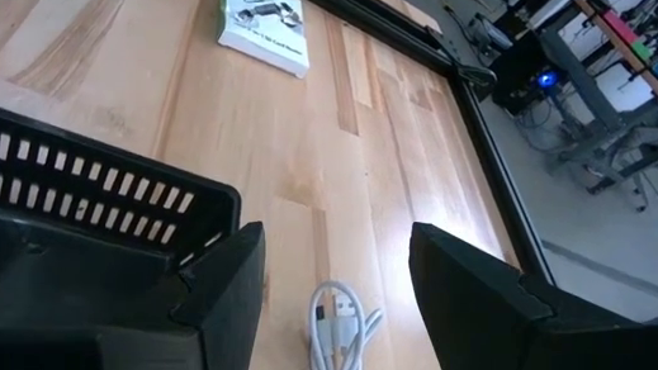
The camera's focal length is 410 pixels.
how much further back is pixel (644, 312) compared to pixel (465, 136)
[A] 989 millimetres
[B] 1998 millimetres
B

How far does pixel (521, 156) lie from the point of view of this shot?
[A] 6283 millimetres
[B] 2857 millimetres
B

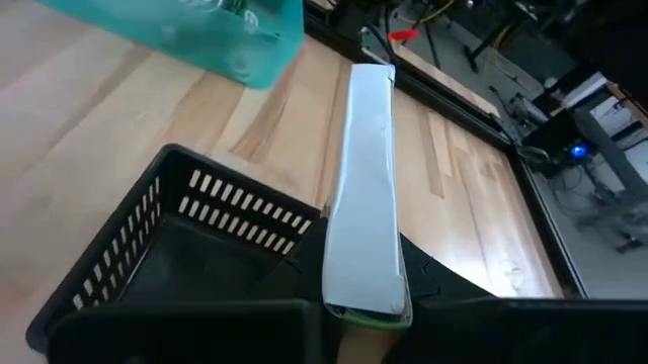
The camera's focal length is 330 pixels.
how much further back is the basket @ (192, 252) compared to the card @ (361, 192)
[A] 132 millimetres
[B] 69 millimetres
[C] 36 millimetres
A

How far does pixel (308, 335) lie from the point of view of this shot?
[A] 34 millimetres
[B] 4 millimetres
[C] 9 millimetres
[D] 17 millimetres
A

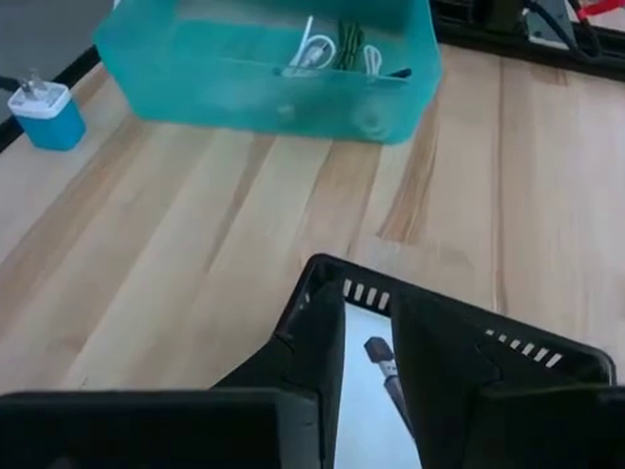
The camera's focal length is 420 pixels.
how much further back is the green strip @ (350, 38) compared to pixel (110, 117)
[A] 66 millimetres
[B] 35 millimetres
A

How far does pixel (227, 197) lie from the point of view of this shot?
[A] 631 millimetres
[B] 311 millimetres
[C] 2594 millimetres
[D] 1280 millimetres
B

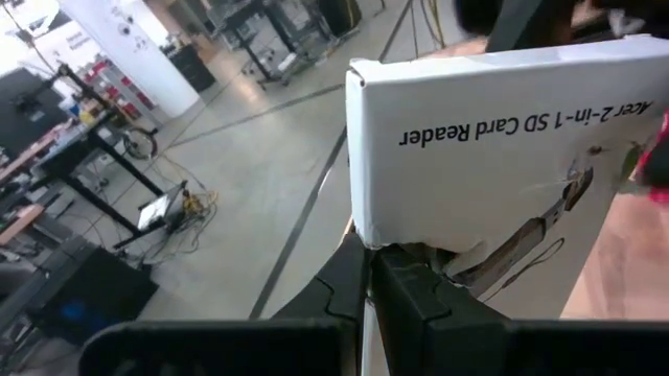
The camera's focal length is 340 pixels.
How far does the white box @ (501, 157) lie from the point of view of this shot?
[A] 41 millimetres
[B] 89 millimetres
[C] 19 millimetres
B

